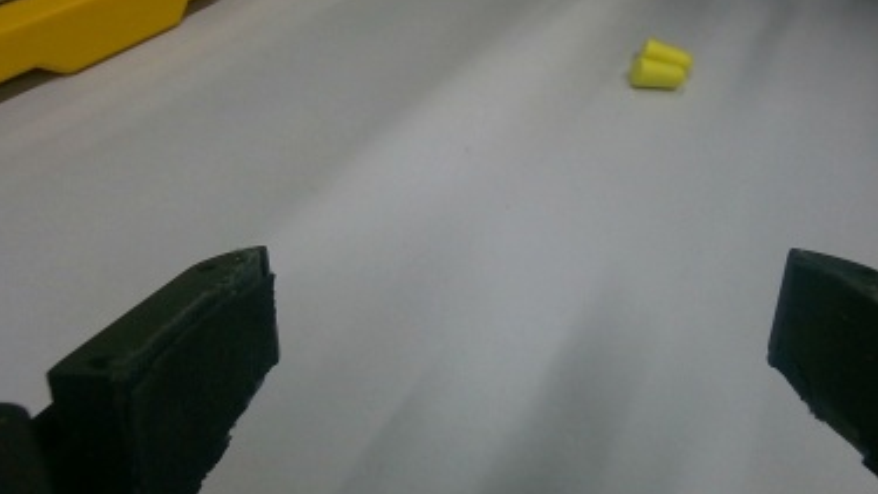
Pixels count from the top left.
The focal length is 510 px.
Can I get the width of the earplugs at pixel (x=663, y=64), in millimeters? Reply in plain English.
Looks like 26mm.
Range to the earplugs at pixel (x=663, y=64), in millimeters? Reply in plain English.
Estimated at 229mm.
